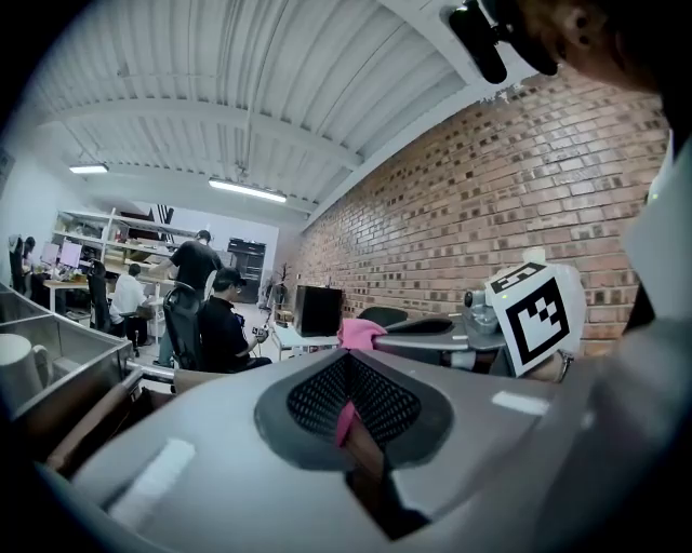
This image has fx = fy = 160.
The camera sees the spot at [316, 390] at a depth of 7.2 cm.
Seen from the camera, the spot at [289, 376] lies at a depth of 6.7 cm.
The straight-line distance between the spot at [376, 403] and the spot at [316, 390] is 3.5 cm.
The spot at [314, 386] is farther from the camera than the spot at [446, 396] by 2.2 cm.
